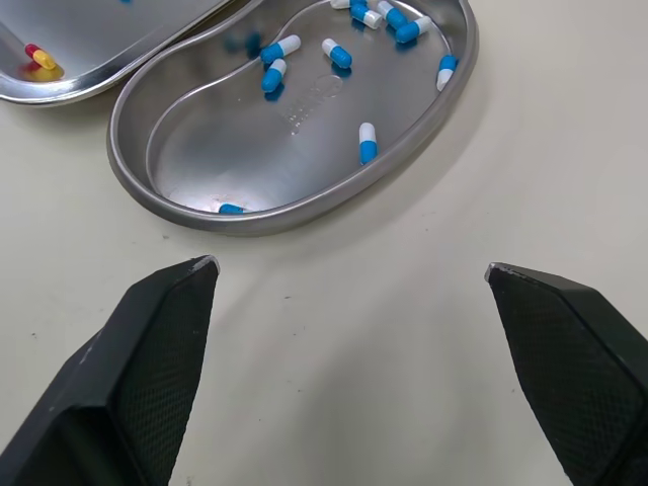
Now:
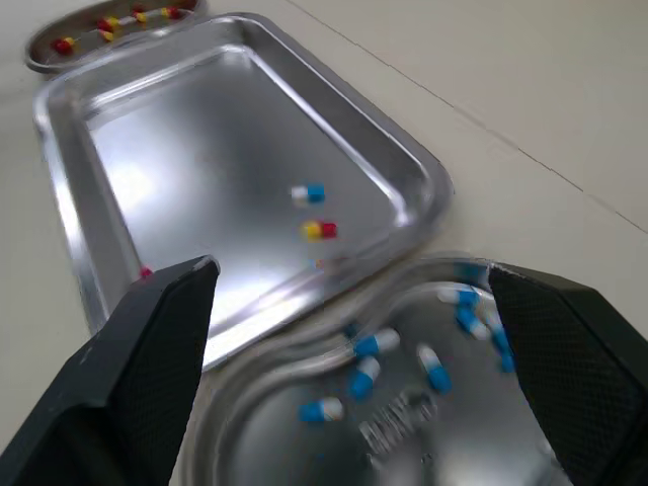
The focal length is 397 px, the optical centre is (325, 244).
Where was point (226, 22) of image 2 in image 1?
out of view
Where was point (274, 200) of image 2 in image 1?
out of view
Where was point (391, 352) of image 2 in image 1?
[295, 51]
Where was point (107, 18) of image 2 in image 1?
out of view
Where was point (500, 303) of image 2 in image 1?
on the gripper
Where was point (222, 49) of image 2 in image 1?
out of view
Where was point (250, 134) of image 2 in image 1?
out of view
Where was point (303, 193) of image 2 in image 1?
out of view
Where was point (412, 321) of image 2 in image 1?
[311, 26]
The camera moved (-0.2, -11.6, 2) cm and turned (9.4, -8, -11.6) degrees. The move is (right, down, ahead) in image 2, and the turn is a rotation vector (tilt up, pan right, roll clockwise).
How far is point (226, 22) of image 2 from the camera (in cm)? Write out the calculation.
Same point in image 1: out of view, so can't triangulate
Depth by eye ≈ 35.5 cm
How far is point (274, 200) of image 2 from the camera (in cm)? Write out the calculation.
Same point in image 1: out of view, so can't triangulate
Depth by eye ≈ 26.7 cm
